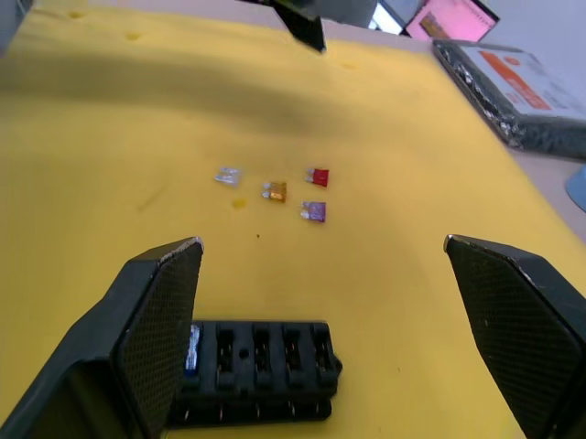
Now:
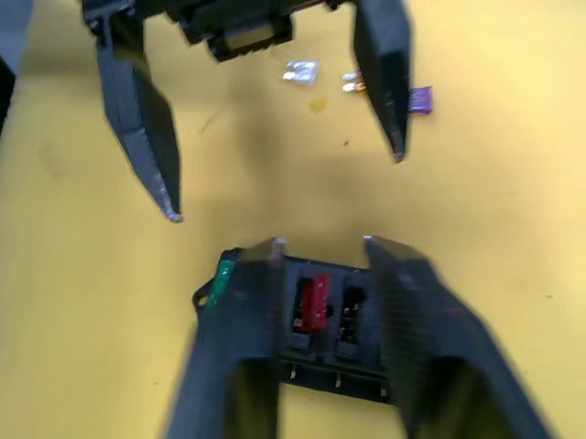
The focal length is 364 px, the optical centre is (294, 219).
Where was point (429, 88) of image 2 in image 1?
[324, 203]
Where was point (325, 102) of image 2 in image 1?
[244, 203]
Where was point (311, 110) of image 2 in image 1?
[233, 206]
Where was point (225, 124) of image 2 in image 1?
[161, 207]
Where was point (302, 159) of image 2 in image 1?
[222, 243]
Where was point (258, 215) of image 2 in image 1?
hidden
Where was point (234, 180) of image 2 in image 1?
hidden
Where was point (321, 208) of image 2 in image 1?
[233, 284]
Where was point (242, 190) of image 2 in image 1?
hidden
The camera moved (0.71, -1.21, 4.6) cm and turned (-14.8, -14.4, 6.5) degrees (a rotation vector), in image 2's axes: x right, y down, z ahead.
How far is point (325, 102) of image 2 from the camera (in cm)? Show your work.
Match in image 1: (244, 203)
Lens distortion: small
Without the rotation = (244, 203) rotated by (14.8, 14.4, -6.5) degrees = (329, 106)
Disparity in x = 329 - 325 = 4 px, too small to triangulate
Depth ~ 20.8 cm
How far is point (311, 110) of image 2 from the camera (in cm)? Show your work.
Match in image 1: (233, 206)
Lens distortion: small
Without the rotation = (233, 206) rotated by (14.8, 14.4, -6.5) degrees = (318, 111)
Disparity in x = 318 - 311 = 7 px, too small to triangulate
Depth ~ 20.6 cm
